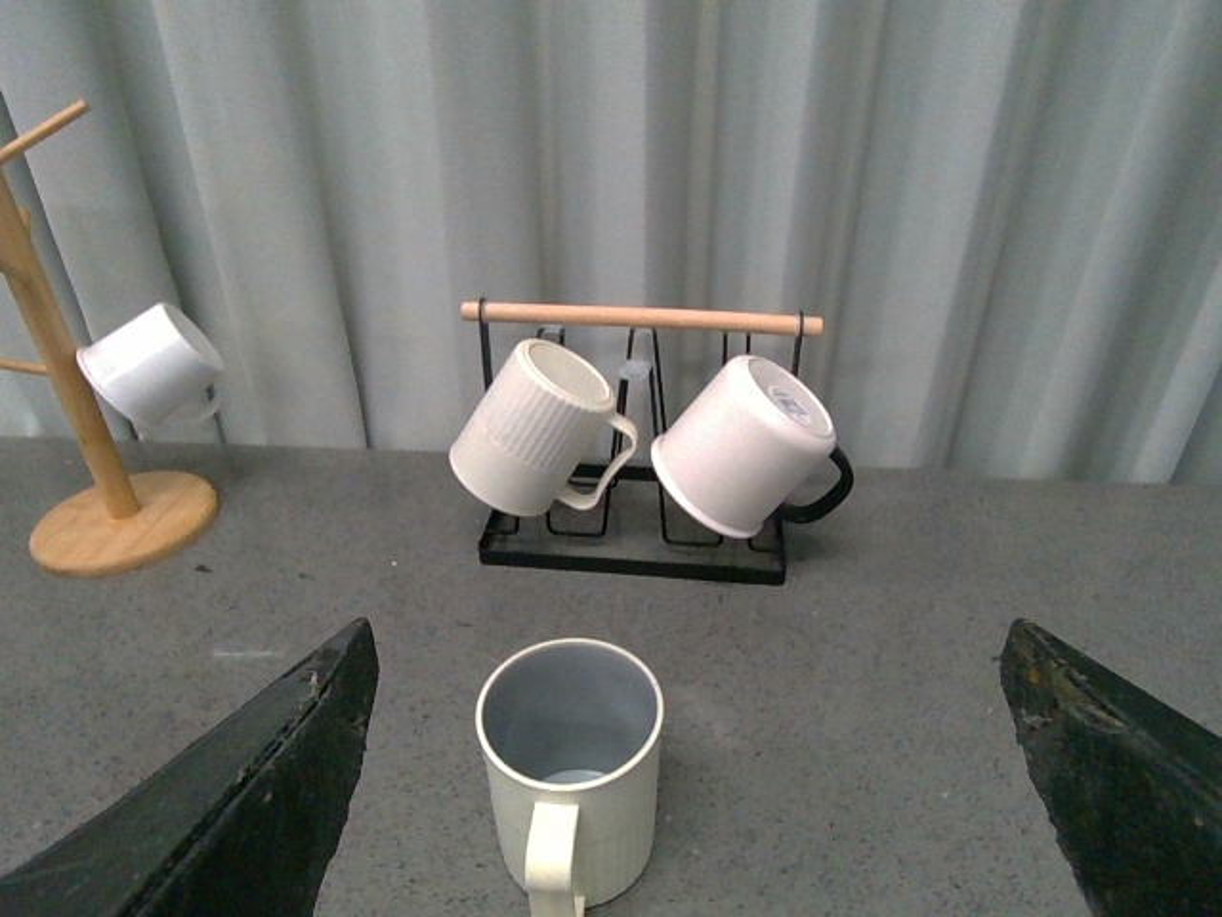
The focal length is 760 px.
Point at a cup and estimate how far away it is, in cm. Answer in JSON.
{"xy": [569, 707], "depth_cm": 38.4}
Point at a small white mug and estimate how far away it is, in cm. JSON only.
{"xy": [753, 434], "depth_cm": 45.8}
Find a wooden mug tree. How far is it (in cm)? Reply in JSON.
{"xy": [134, 520], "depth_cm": 59.5}
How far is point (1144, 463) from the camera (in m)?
0.664
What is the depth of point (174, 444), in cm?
72.1
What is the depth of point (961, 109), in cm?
54.4
